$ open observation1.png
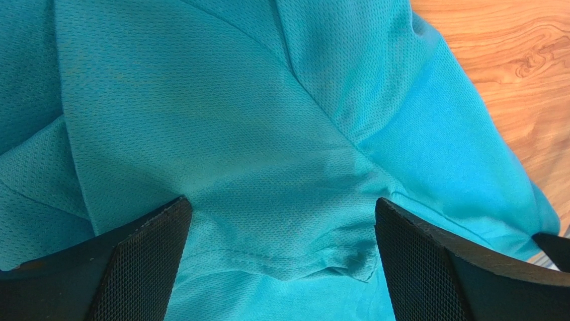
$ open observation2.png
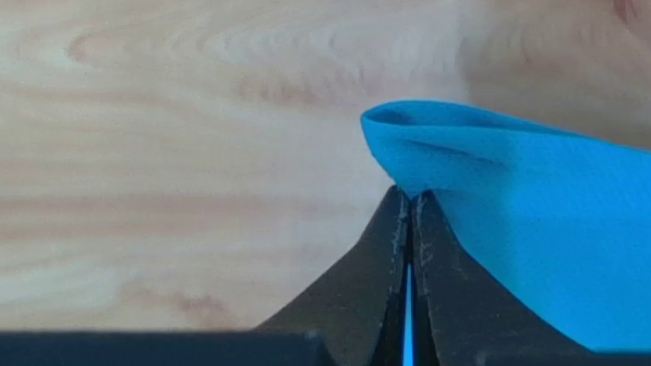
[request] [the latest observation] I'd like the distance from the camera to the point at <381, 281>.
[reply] 9.6 centimeters
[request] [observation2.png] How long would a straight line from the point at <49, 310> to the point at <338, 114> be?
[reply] 12.5 centimeters
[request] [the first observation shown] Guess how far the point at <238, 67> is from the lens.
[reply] 13.1 centimeters
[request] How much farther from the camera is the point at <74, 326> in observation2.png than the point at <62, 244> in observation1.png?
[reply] 13.4 centimeters
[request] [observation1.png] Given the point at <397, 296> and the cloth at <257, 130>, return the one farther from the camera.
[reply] The cloth at <257, 130>
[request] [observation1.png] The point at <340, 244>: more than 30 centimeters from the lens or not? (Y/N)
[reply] N
